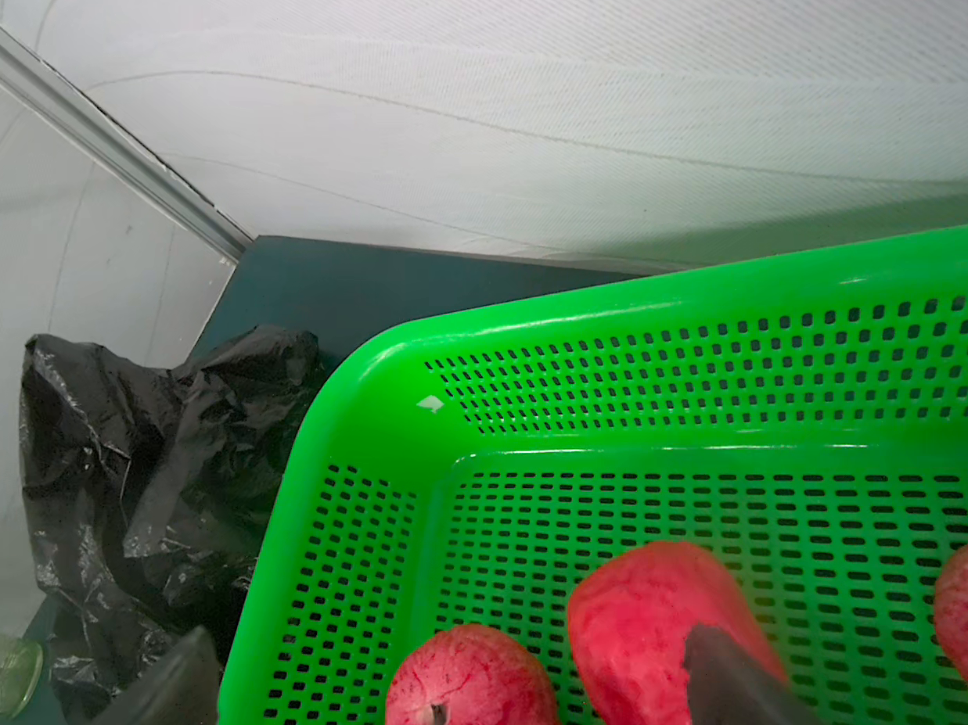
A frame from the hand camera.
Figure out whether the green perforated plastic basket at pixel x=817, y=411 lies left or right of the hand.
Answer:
right
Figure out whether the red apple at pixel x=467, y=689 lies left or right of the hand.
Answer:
right
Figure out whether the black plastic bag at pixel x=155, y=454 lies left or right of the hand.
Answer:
left
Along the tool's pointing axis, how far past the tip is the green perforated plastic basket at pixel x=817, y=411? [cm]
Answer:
13.7 cm
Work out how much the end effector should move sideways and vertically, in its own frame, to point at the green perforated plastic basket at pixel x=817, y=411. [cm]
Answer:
right 16.9 cm, down 2.9 cm
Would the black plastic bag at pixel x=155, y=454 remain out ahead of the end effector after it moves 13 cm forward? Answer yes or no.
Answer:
yes
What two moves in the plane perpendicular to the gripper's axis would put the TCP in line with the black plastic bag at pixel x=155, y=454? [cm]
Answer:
left 15.1 cm, down 7.9 cm
